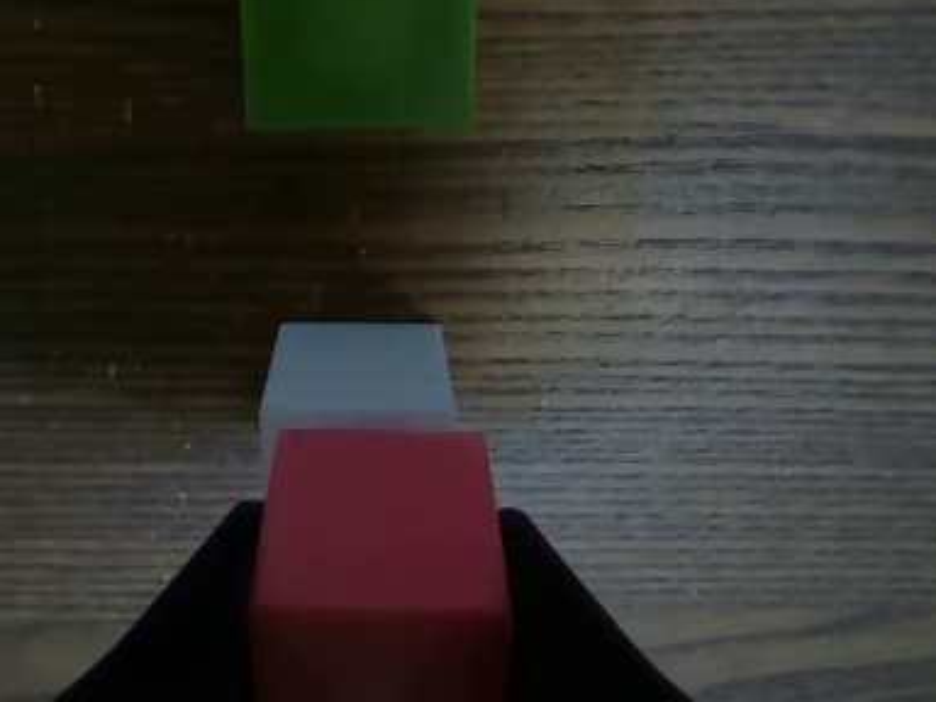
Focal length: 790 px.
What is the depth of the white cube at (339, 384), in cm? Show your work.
Real size: about 2.6 cm
Edge pixels: (264, 398), (446, 366)
Apparent size = sqrt((446 - 264)^2 + (398 - 366)^2) = 185 px
Depth = focal length * real size / apparent size = 790 * 2.6 / 185 = 11.1 cm
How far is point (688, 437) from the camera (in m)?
0.134
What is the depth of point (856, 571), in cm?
14.4
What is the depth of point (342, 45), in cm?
8.5
